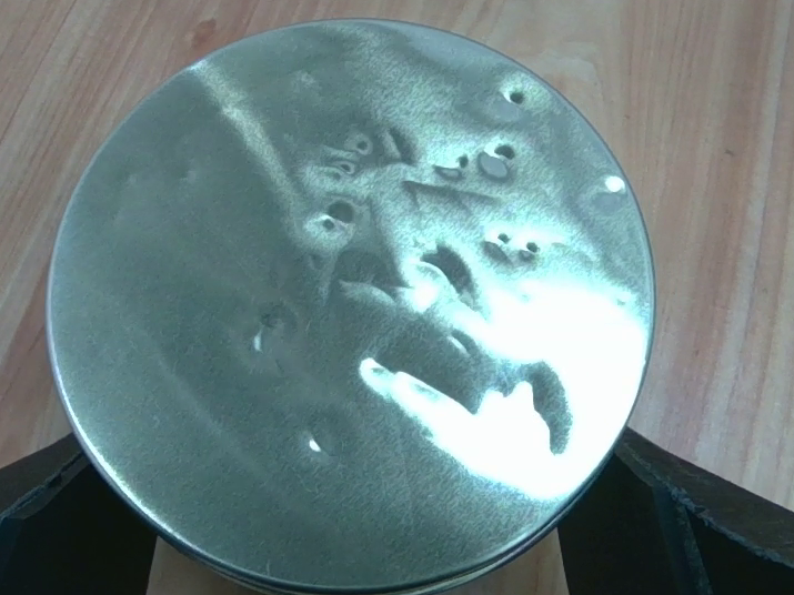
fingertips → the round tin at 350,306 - 2.4 inches
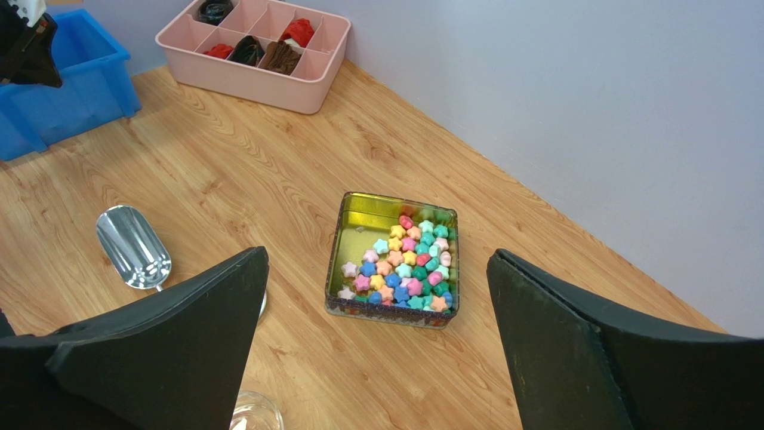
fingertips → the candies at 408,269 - 16.0 inches
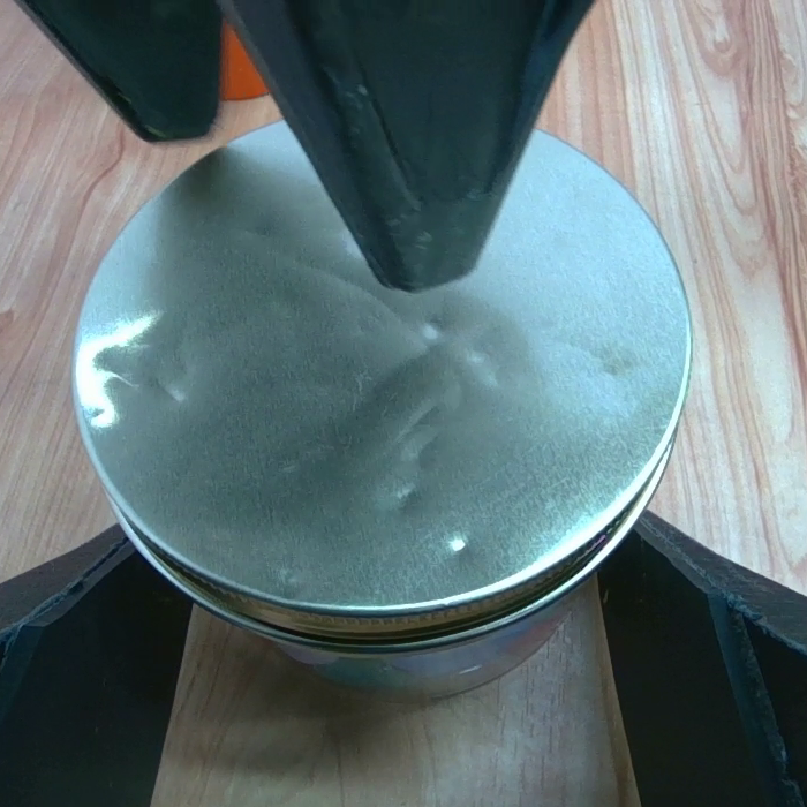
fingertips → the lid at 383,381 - 2.4 inches
